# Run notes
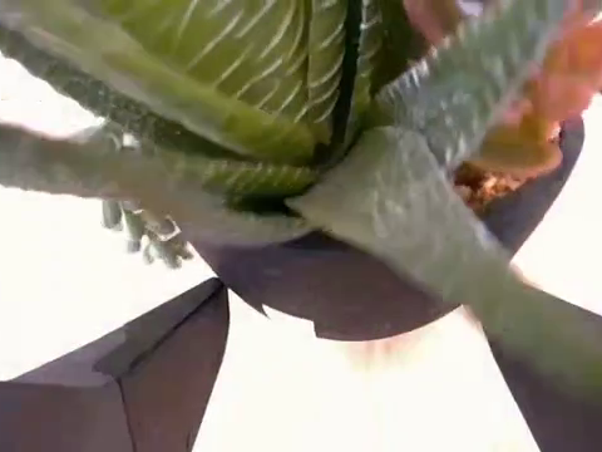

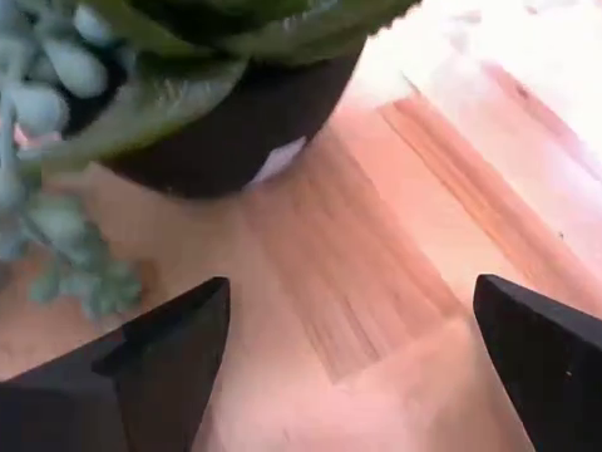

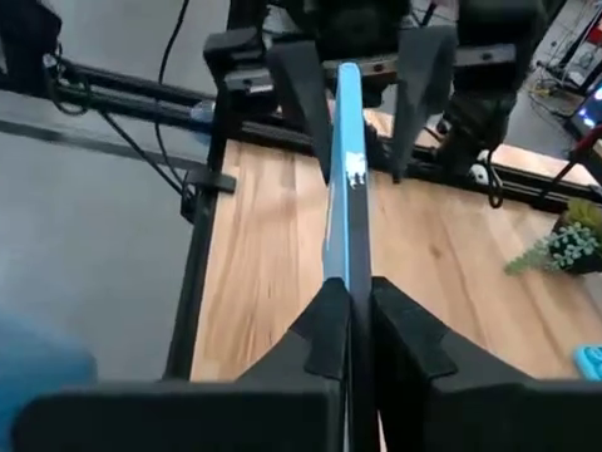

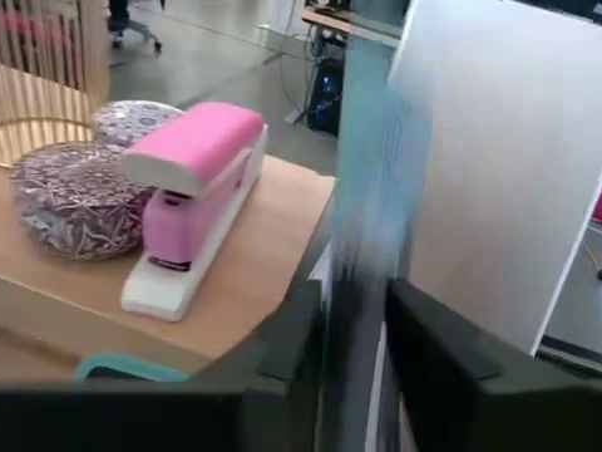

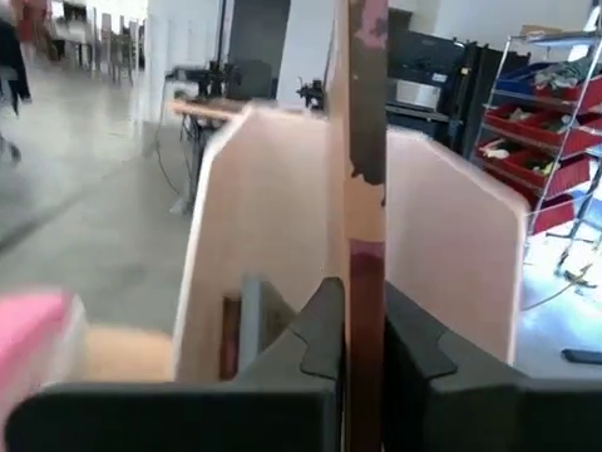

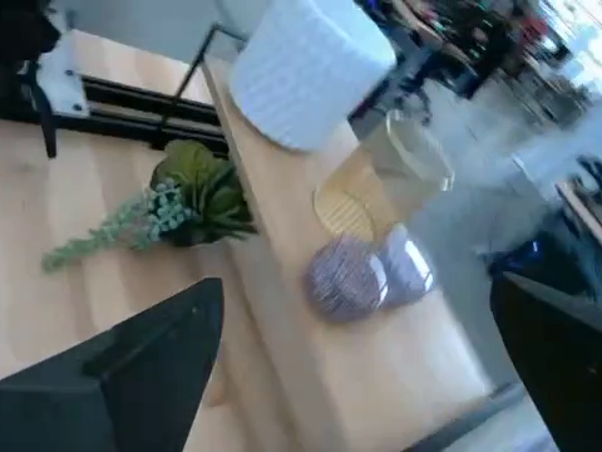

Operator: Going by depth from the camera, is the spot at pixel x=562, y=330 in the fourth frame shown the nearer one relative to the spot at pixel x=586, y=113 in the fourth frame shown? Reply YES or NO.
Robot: NO
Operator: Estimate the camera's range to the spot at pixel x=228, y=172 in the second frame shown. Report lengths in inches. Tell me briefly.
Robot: Roughly 4.2in from the viewpoint.
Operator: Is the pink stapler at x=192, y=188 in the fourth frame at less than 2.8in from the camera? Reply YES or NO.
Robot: NO
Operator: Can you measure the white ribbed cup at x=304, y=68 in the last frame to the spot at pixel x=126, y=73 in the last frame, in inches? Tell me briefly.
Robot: That's roughly 12.5in.
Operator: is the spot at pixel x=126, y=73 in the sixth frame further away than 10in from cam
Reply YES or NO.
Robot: YES
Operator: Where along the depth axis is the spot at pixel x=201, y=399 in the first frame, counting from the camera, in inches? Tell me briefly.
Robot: Approximately 3.4in.
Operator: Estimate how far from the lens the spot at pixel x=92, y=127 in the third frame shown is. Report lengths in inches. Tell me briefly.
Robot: Close to 69.1in.
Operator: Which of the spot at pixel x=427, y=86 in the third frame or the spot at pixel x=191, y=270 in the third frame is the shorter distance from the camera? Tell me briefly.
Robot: Closer: the spot at pixel x=427, y=86 in the third frame
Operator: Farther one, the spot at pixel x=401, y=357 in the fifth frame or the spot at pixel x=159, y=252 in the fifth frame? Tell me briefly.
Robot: The farther one is the spot at pixel x=159, y=252 in the fifth frame.
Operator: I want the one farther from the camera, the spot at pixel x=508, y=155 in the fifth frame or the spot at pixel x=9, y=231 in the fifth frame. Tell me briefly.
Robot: That would be the spot at pixel x=508, y=155 in the fifth frame.
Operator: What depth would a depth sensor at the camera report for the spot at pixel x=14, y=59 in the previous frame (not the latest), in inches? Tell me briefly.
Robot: 120.4in.
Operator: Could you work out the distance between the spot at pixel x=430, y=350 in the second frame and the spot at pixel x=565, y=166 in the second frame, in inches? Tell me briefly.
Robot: Around 3.3in, point to point.
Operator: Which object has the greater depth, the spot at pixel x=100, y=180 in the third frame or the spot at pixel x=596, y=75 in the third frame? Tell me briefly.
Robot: Farther: the spot at pixel x=596, y=75 in the third frame
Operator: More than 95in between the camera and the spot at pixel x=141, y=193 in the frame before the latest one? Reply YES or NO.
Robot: YES
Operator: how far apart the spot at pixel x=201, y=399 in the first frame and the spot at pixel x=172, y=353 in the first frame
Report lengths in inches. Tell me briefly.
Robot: About 0.8in apart.
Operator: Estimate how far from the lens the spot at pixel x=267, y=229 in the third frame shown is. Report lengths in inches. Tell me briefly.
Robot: The spot at pixel x=267, y=229 in the third frame shown sits about 18.5in away.
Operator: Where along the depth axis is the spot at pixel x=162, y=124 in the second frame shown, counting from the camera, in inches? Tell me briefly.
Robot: About 3.1in from the camera.
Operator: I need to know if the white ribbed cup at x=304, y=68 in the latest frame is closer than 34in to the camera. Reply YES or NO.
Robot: YES
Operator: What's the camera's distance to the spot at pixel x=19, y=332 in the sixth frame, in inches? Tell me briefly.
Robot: I'd estimate 12.5in.
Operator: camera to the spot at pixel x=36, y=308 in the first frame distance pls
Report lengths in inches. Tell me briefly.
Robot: It's about 6.8in away.
